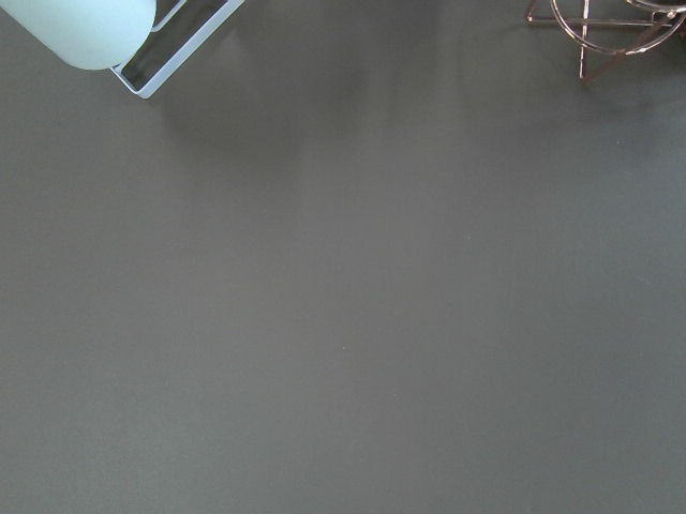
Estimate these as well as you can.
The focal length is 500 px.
[request] So is the point at (x=427, y=105) further from the camera than 0.7 metres, would you say? Answer yes or no.
[reply] no
[request] Please report the distance between the lens and the point at (x=286, y=97). I need it in m.
[reply] roughly 0.387 metres
[request] what is distance of the point at (x=250, y=127) to the camera
I need it in m.
[reply] roughly 0.390 metres
[request] I'm wondering how far the point at (x=353, y=331) is from the point at (x=616, y=497). I need it in m.
[reply] roughly 0.234 metres
[request] How much distance separates the camera from the point at (x=353, y=331) (m)?
[reply] roughly 0.388 metres
[request] If you stretched a string from the point at (x=78, y=239) straight to the point at (x=250, y=127), how long would it be (m)?
[reply] roughly 0.168 metres
[request] If I'm looking through this camera, how far away is the point at (x=616, y=497) (m)?
[reply] roughly 0.374 metres
[request] The point at (x=286, y=97) from the point at (x=614, y=153), distance (m)?
[reply] roughly 0.249 metres
